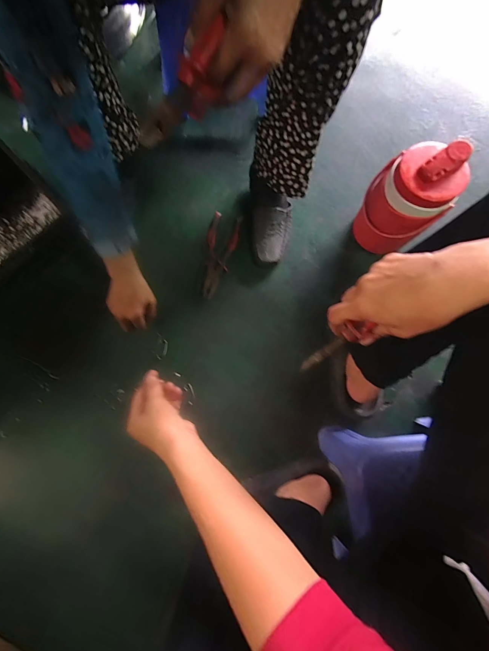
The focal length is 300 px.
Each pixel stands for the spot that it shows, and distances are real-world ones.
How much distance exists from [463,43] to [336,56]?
88.5cm

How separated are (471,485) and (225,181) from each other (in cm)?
76.9

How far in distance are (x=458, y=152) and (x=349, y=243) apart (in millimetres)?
250

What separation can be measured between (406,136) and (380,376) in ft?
1.992

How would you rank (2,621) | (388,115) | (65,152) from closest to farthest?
(65,152) < (2,621) < (388,115)

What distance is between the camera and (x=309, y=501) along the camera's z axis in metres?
0.485

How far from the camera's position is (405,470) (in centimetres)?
47.1

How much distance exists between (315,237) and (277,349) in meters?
0.265

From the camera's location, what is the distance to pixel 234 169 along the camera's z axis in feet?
2.362

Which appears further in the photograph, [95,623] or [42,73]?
[95,623]

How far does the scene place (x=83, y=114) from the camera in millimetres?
349

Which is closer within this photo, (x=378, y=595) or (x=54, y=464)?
(x=378, y=595)

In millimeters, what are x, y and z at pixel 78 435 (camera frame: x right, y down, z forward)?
(-365, 241, 653)

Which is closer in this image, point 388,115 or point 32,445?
point 32,445

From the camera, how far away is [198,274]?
2.109 ft

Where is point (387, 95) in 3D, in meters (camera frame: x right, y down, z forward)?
(0.348, -0.564, 0.746)

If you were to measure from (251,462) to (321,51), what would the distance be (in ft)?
2.077

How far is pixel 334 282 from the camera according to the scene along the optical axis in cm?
66.6

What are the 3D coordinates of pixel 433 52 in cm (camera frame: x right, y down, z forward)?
(56.1, -81.5, 91.6)

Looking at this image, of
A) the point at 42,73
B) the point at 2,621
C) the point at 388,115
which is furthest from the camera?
the point at 388,115

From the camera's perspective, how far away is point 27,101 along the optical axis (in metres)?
0.320

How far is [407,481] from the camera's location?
18.44 inches

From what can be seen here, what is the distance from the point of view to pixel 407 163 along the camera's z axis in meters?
0.496
